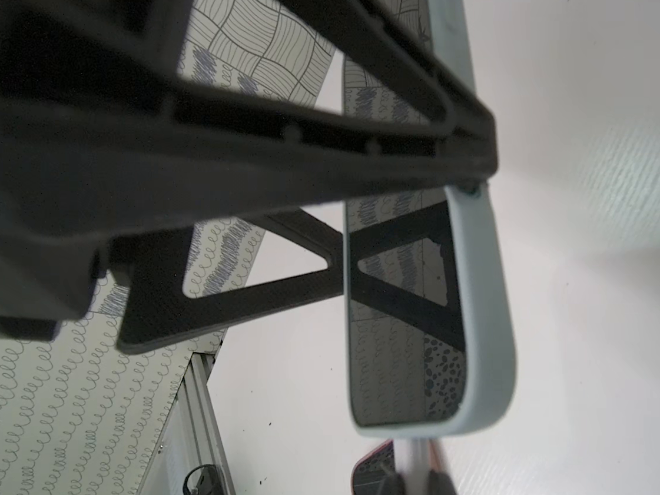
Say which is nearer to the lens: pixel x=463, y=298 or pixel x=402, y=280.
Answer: pixel x=463, y=298
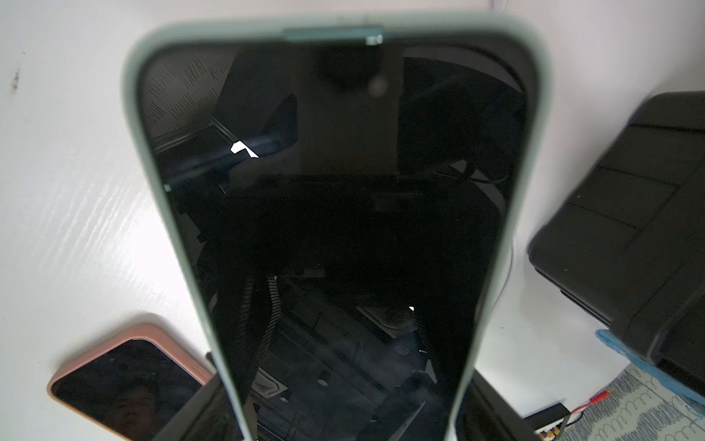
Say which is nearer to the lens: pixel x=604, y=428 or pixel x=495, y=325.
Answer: pixel x=495, y=325
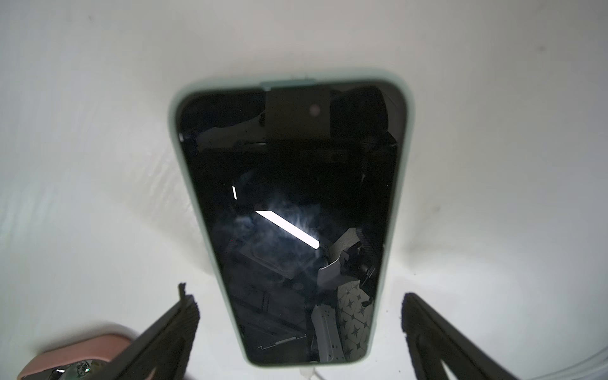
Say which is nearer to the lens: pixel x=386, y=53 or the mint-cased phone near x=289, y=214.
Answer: pixel x=386, y=53
